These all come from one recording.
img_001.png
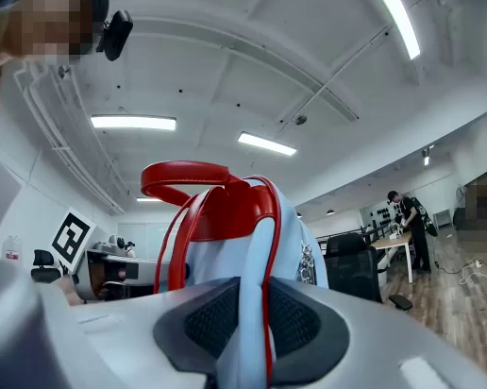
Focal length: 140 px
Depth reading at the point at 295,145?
3.59 m
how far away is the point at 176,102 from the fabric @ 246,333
3.07 m
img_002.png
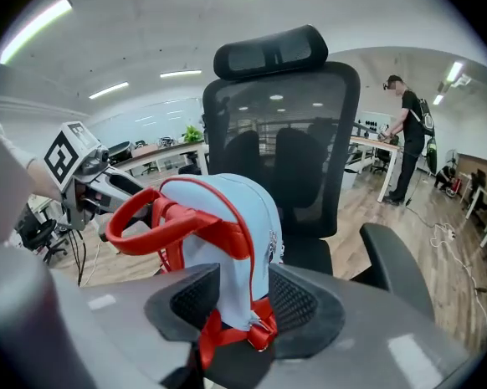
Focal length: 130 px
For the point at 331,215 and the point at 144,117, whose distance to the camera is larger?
The point at 144,117
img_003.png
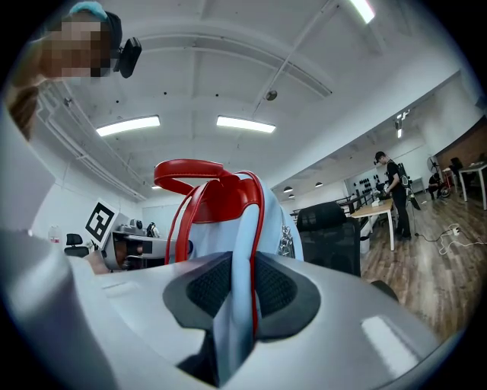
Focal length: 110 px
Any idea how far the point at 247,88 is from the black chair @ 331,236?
2.82 m
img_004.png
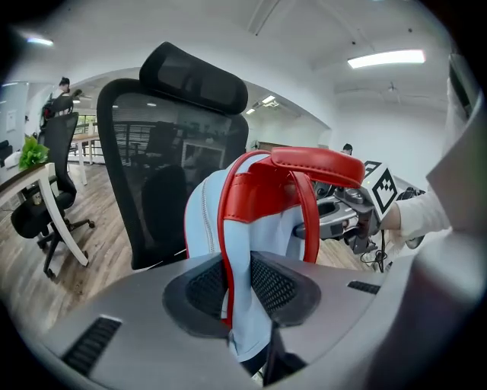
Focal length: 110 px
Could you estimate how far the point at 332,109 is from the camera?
2.19 m
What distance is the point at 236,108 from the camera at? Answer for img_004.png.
0.37 m
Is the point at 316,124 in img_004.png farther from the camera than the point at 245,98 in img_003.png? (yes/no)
Yes
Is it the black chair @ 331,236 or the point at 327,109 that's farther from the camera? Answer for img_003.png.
The point at 327,109
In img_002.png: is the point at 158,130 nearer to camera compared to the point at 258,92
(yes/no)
No
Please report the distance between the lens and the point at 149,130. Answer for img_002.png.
3.58 m
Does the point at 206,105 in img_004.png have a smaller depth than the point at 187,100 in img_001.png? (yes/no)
Yes
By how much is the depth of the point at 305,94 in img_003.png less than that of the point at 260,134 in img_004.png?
3.79 m
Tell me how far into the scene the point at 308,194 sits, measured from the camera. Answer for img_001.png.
3.72 m
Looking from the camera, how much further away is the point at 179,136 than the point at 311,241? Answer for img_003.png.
2.13 m
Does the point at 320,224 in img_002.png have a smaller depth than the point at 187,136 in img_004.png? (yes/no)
No
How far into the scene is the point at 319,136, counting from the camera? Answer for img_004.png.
2.89 m
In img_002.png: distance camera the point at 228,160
0.44 m
